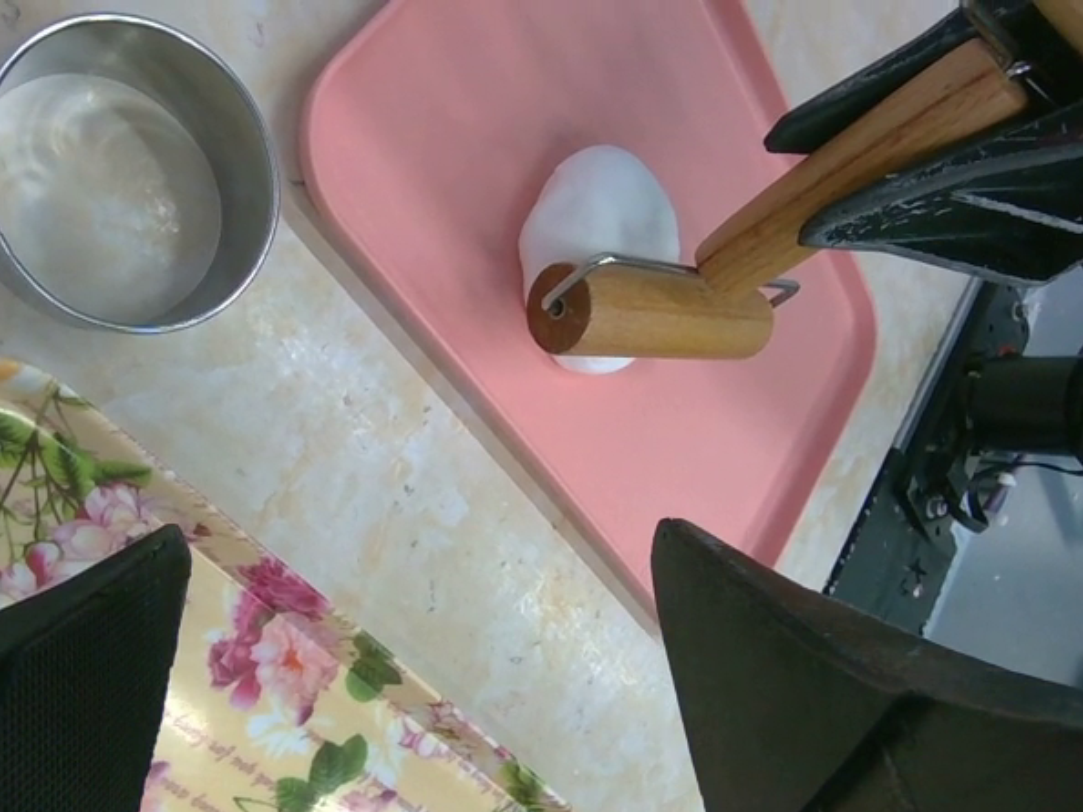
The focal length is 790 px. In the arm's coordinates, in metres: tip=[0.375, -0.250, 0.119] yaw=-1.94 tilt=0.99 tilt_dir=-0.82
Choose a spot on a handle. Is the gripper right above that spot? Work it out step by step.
Handle: pixel (961, 99)
Going straight down, the gripper lands at: (233, 496)
Gap right in the picture ≈ 0.134 m
Gap up in the picture ≈ 0.102 m
Picture right, in the arm's axes = (cos(yaw), sin(yaw)) = (cos(-1.94), sin(-1.94)) = (-0.361, -0.933)
Picture up, in the arm's axes = (-sin(yaw), cos(yaw)) = (0.933, -0.361)
Move = gap right · picture right + gap up · picture up = 0.134 · (-0.361, -0.933) + 0.102 · (0.933, -0.361) = (0.047, -0.162) m
Target = tip + move = (0.375, -0.250) + (0.047, -0.162) = (0.422, -0.412) m
Length of the move = √(0.047² + (-0.162)²) = 0.169 m
Lined up (within 0.02 m)? 0.169 ≥ 0.02, so no
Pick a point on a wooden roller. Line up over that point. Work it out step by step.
Wooden roller: pixel (640, 314)
Going straight down, the gripper lands at: (233, 496)
Gap right in the picture ≈ 0.116 m
Gap up in the picture ≈ 0.058 m
Picture right, in the arm's axes = (cos(yaw), sin(yaw)) = (cos(-1.94), sin(-1.94)) = (-0.361, -0.933)
Picture up, in the arm's axes = (-sin(yaw), cos(yaw)) = (0.933, -0.361)
Move = gap right · picture right + gap up · picture up = 0.116 · (-0.361, -0.933) + 0.058 · (0.933, -0.361) = (0.012, -0.129) m
Target = tip + move = (0.375, -0.250) + (0.012, -0.129) = (0.387, -0.379) m
Length of the move = √(0.012² + (-0.129)²) = 0.130 m
Lined up already (within 0.02 m)? 0.130 ≥ 0.02, so no
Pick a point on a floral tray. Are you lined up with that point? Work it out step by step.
Floral tray: pixel (323, 774)
Going straight down, the gripper lands at: (233, 496)
Gap right in the picture ≈ 0.031 m
Gap up in the picture ≈ -0.092 m
Picture right, in the arm's axes = (cos(yaw), sin(yaw)) = (cos(-1.94), sin(-1.94)) = (-0.361, -0.933)
Picture up, in the arm's axes = (-sin(yaw), cos(yaw)) = (0.933, -0.361)
Move = gap right · picture right + gap up · picture up = 0.031 · (-0.361, -0.933) + (-0.092) · (0.933, -0.361) = (-0.097, 0.004) m
Target = tip + move = (0.375, -0.250) + (-0.097, 0.004) = (0.278, -0.246) m
Length of the move = √((-0.097)² + 0.004²) = 0.097 m
Lined up (within 0.02 m)? 0.097 ≥ 0.02, so no
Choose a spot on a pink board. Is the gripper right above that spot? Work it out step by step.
Pink board: pixel (473, 86)
Going straight down, the gripper lands at: (233, 496)
Gap right in the picture ≈ 0.083 m
Gap up in the picture ≈ 0.138 m
Picture right, in the arm's axes = (cos(yaw), sin(yaw)) = (cos(-1.94), sin(-1.94)) = (-0.361, -0.933)
Picture up, in the arm's axes = (-sin(yaw), cos(yaw)) = (0.933, -0.361)
Move = gap right · picture right + gap up · picture up = 0.083 · (-0.361, -0.933) + 0.138 · (0.933, -0.361) = (0.099, -0.127) m
Target = tip + move = (0.375, -0.250) + (0.099, -0.127) = (0.474, -0.377) m
Length of the move = √(0.099² + (-0.127)²) = 0.161 m
Lined up (within 0.02 m)? 0.161 ≥ 0.02, so no
